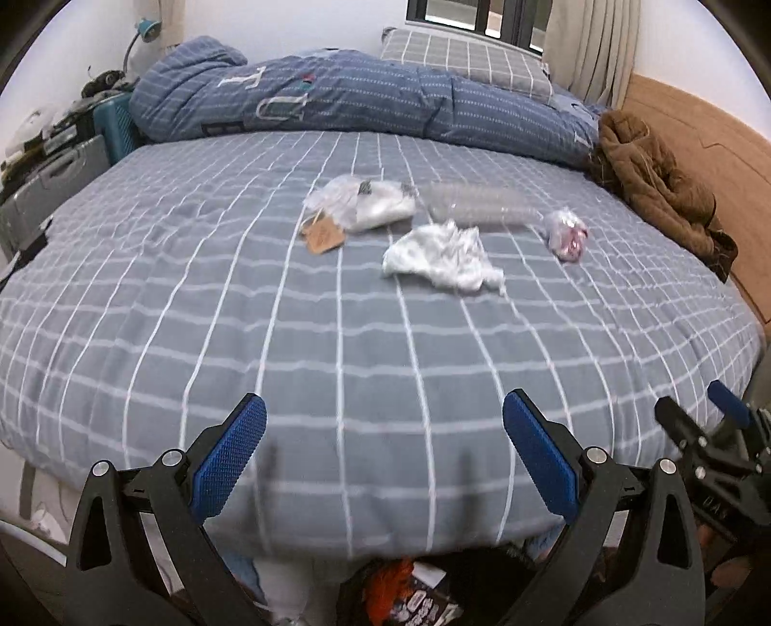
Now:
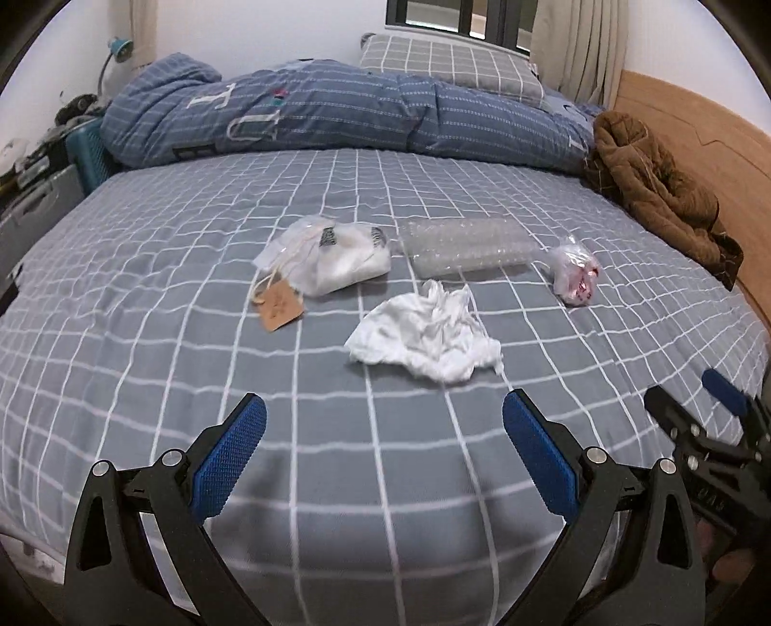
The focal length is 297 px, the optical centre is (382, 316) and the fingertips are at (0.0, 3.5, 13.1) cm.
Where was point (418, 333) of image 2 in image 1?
[439, 252]
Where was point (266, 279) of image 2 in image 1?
[312, 216]
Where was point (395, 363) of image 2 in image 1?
[421, 274]
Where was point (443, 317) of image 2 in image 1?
[458, 243]
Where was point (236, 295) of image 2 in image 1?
[285, 229]
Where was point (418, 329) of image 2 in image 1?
[439, 248]
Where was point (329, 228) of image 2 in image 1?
[366, 182]
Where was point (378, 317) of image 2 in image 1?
[407, 242]
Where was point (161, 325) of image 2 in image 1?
[216, 248]
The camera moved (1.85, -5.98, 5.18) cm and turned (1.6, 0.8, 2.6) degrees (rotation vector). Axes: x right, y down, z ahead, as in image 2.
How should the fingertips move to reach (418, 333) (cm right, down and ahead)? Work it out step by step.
Match in image 1: (439, 252)
Lens distortion: small
With the camera's turn undone = (439, 252) rotated by (-1.6, -0.8, -2.6) degrees = (432, 258)
Parallax in y = 258 - 333 = -75 px
Pixels from centre = 258 - 316 = -58 px
Depth = (focal length * move down - pixels from centre * move ahead) / parallax = (297 * (-5.98) - (-58) * 5.18) / (-75) = (-1776.06 - (-300.44)) / (-75) = -1475.62 / (-75) = 19.7 cm
Right of the camera = (x - centre x) * depth / focal length = (418 - 382) * 19.7 / 297 = 2.4 cm
Down from the camera = (y - centre y) * depth / focal length = (333 - 316) * 19.7 / 297 = 1.1 cm
Offset = (right, down, depth) - fingertips = (2.4, 1.1, 19.7) - (0.0, 3.5, 13.1) = (2.4, -2.4, 6.6) cm
Between the fingers? no
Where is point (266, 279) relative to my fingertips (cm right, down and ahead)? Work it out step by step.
Match in image 1: (312, 216)
Lens distortion: too large to triangulate
Estimated depth ~ 23.8 cm
Right of the camera ~ -9.9 cm
Down from the camera ~ -3.1 cm
Offset = (right, down, depth) - fingertips = (-9.9, -3.1, 23.8) - (0.0, 3.5, 13.1) = (-9.9, -6.6, 10.7) cm
Between the fingers? no
